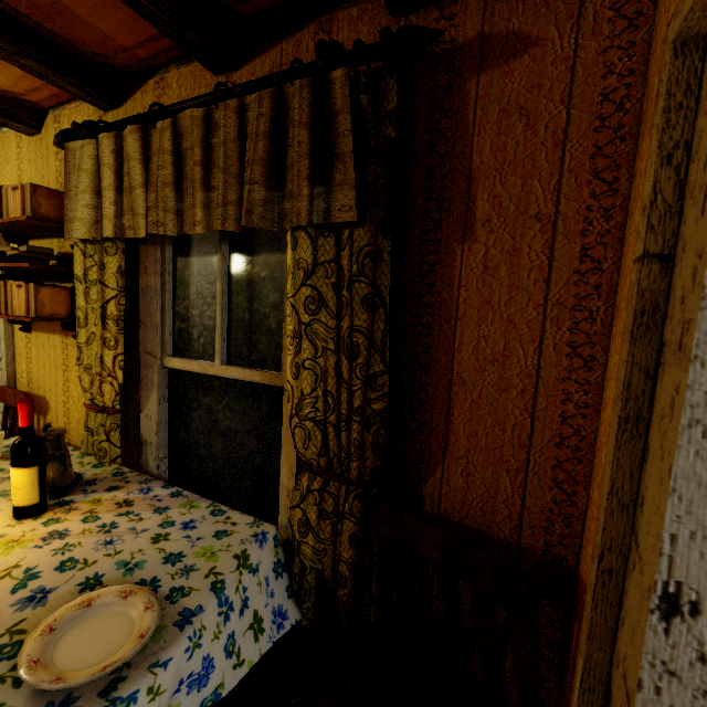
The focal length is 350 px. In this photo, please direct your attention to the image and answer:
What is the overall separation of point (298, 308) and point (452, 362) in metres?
0.59

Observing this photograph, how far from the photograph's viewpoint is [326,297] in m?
1.27

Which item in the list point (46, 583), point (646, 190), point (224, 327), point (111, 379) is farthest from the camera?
point (111, 379)

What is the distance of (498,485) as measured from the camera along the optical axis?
1.21 meters

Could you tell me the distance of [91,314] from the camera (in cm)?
192

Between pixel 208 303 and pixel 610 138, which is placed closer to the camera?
pixel 610 138

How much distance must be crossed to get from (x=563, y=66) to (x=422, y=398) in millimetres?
1101

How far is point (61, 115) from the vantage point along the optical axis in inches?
85.1

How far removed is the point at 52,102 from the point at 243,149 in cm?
178

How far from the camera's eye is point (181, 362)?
1.89 metres

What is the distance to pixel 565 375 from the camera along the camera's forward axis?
109 centimetres

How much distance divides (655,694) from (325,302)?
1.17m

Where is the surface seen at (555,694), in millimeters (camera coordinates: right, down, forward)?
(671, 1134, 1176)

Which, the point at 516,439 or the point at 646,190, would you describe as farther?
the point at 516,439

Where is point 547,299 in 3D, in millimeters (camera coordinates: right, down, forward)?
(604, -167, 1101)

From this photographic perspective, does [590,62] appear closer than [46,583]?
Yes

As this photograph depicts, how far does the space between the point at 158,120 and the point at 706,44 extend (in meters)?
1.84

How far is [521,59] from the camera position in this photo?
108cm

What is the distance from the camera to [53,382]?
2.44 m

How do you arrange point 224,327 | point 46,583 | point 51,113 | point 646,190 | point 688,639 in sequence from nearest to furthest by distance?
point 688,639 < point 646,190 < point 46,583 < point 224,327 < point 51,113

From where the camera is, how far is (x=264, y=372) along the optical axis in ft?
5.40

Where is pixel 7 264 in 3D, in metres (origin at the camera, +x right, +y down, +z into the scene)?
(-1.98, -0.51, 2.02)

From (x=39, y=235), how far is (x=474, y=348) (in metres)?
2.89
